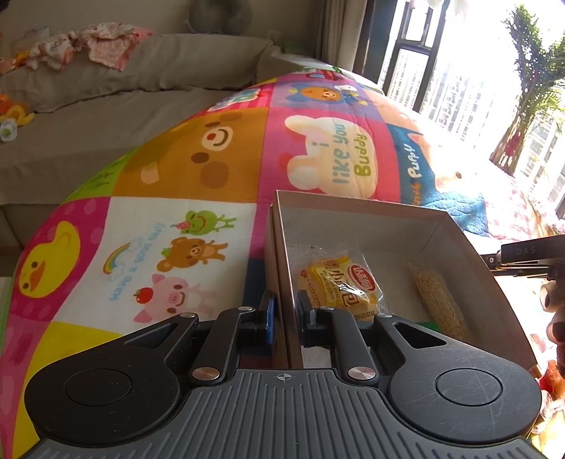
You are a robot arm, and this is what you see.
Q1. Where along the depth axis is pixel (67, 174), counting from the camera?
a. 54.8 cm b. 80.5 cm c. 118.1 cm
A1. a. 54.8 cm

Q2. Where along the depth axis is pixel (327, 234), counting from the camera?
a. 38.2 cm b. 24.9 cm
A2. b. 24.9 cm

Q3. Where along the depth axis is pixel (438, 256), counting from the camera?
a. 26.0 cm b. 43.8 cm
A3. a. 26.0 cm

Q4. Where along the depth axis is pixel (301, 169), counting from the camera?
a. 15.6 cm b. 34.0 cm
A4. b. 34.0 cm

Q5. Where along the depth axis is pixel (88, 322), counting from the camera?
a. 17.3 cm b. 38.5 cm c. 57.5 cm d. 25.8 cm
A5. a. 17.3 cm

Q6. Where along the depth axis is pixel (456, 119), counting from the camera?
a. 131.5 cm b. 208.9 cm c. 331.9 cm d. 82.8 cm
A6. b. 208.9 cm

